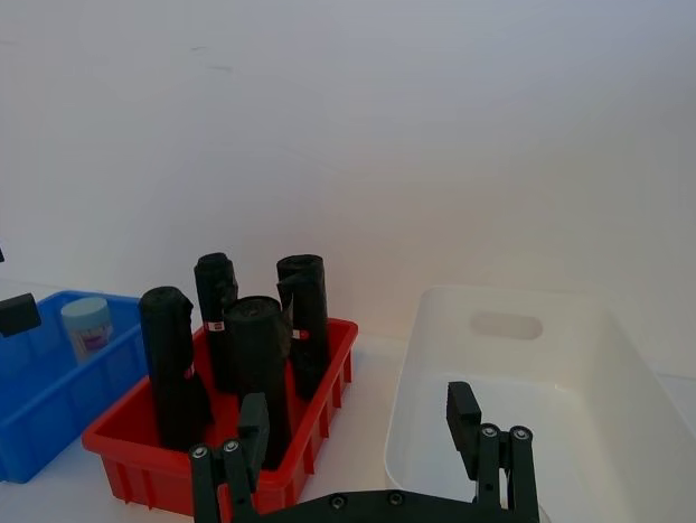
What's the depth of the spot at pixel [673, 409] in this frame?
0.308 m.
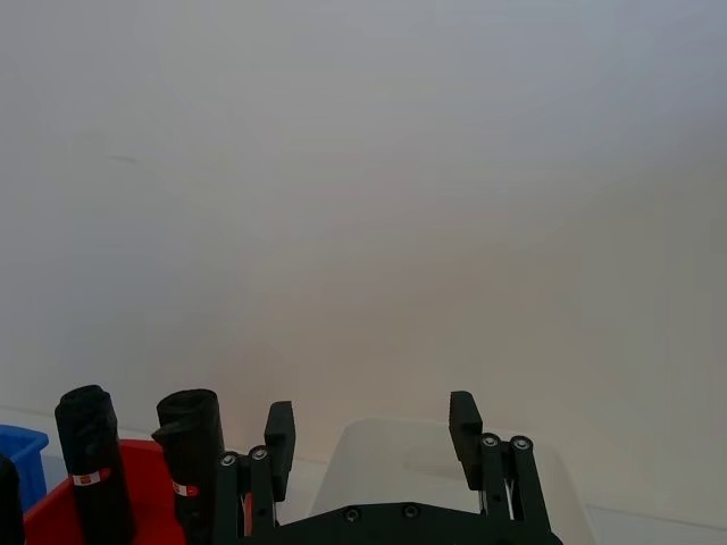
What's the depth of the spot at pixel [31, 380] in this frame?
0.609 m.
